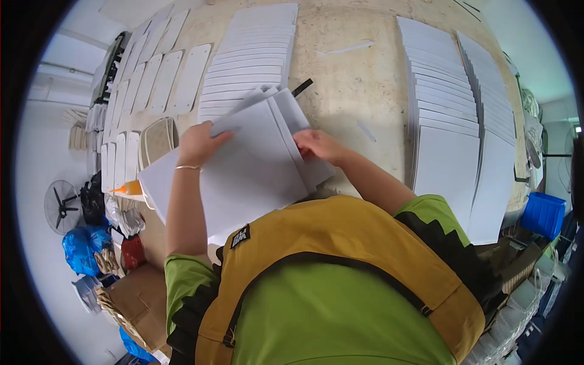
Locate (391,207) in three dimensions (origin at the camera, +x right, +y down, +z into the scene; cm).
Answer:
(17.6, 5.5, 33.3)

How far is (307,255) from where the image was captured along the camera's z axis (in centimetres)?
20.5

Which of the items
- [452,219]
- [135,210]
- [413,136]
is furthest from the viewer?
[135,210]

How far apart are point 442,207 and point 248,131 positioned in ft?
1.456

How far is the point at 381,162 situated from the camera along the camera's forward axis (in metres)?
0.495

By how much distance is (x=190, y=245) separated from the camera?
29.9 cm

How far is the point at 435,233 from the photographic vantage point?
189 mm

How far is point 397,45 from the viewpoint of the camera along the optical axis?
17.77 inches

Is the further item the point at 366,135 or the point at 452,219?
the point at 366,135

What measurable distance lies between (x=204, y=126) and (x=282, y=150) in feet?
0.636

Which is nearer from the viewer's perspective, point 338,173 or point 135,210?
point 338,173

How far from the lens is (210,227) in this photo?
48.8cm

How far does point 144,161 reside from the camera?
0.521 meters

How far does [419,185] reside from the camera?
17.74 inches

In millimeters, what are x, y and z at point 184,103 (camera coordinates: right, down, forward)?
(-430, -280, 554)

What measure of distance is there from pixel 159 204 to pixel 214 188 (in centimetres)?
17.8

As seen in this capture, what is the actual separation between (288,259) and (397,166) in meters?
0.431

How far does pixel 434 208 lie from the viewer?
0.250 metres

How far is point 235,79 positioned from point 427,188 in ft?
2.089

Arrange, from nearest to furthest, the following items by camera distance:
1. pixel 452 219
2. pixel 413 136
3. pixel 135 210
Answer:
pixel 452 219 < pixel 413 136 < pixel 135 210

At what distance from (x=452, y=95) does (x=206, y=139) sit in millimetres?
702

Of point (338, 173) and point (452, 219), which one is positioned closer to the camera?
point (452, 219)

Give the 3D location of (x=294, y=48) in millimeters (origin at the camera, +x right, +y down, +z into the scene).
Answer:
(-22, -419, 498)
